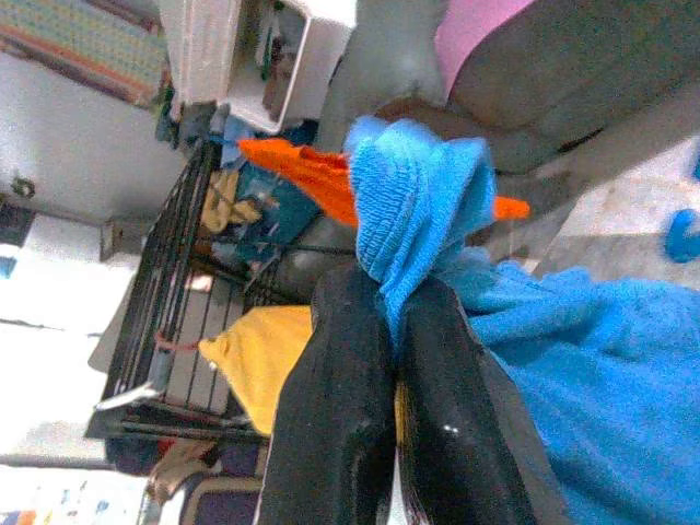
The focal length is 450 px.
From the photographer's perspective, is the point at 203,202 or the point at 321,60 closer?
the point at 203,202

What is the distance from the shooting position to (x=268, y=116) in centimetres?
116.5

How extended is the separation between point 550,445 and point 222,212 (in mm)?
1326

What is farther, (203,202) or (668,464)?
(203,202)

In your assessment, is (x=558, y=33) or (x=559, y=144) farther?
(x=559, y=144)

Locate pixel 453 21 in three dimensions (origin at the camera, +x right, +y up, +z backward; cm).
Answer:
(19.7, 47.3, -86.3)

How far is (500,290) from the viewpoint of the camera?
0.361 feet

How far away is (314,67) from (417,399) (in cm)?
114.0

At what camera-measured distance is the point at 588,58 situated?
2.478ft

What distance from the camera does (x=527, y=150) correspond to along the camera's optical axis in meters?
1.007

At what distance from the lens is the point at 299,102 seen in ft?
3.746

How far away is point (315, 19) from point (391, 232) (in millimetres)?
1066

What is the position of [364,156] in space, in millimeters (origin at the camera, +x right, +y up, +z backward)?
(2, 20, -86)

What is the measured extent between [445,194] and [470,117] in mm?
905

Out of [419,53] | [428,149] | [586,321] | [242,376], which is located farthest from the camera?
[419,53]

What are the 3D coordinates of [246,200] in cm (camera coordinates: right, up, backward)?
(-30.3, 17.5, -126.5)

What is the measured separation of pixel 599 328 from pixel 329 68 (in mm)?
1114

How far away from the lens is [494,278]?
0.375 feet

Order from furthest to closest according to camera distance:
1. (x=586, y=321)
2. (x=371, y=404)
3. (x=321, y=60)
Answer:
(x=321, y=60) → (x=586, y=321) → (x=371, y=404)

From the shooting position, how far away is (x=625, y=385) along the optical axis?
4.23 inches

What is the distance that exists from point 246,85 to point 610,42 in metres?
0.879

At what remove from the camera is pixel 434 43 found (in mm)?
893

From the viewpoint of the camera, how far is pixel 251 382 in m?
0.680
